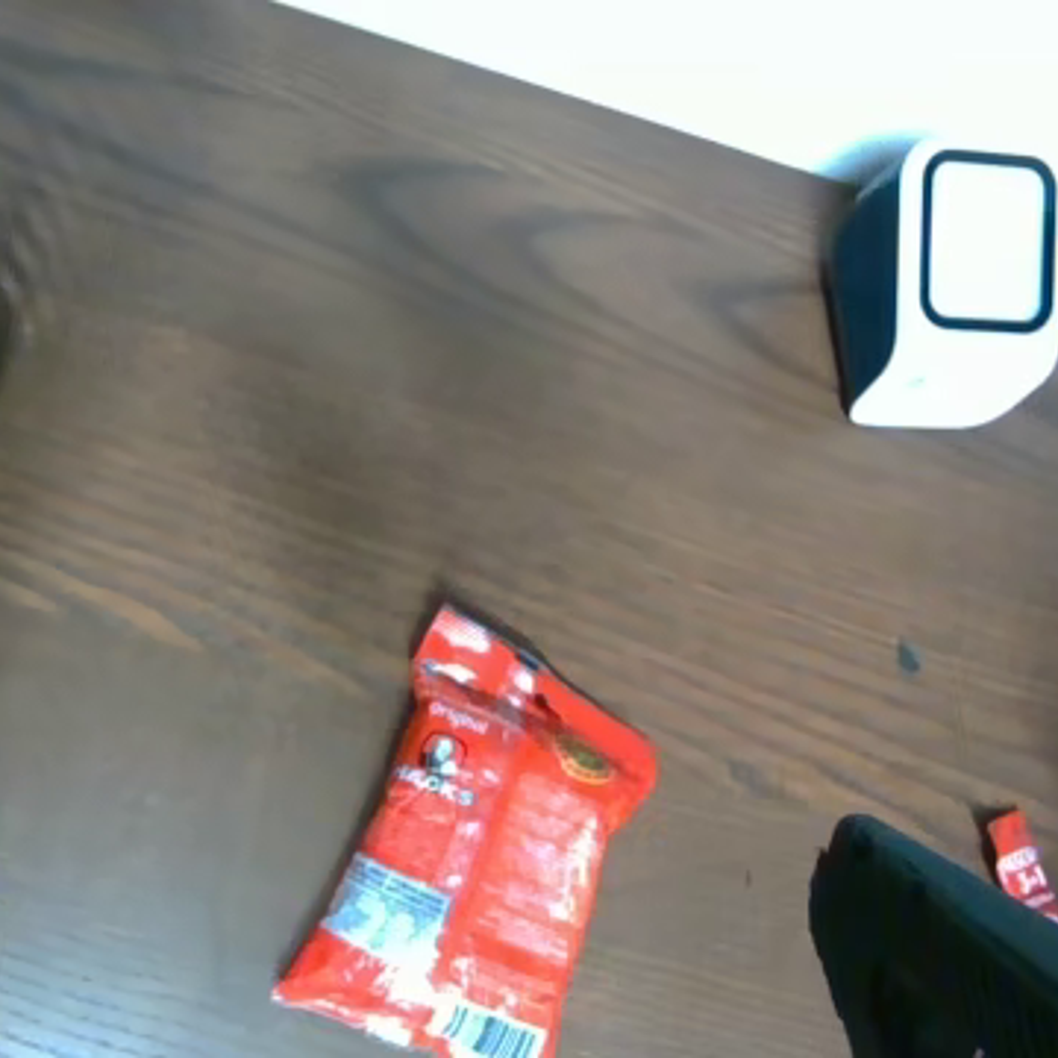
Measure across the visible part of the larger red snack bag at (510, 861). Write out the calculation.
Physical size ≈ 9.4 cm
Opposite edges: (374, 806), (594, 896)
Apparent size = √((594 − 374)² + (896 − 806)²) = 238 px
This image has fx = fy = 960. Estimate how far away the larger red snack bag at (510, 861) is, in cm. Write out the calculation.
Distance = focal length × physical size / apparent size = 960 × 9.4 / 238 = 37.9 cm
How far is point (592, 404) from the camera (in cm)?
47.9
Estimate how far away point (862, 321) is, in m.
0.482
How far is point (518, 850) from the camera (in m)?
0.373
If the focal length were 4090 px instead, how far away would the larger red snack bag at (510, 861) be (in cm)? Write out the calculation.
Distance = focal length × physical size / apparent size = 4090 × 9.4 / 238 = 161.5 cm
